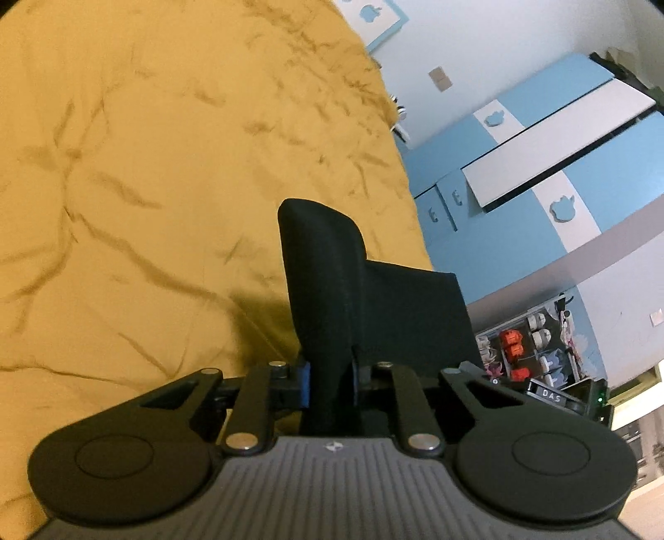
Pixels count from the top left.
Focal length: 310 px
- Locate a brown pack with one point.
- Brown pack not visible
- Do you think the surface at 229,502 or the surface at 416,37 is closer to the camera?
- The surface at 229,502
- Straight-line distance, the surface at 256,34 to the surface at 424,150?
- About 1.633 metres
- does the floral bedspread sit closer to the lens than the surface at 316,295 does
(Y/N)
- Not in frame
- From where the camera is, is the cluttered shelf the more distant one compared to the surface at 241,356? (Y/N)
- Y
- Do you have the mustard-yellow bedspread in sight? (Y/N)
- Y
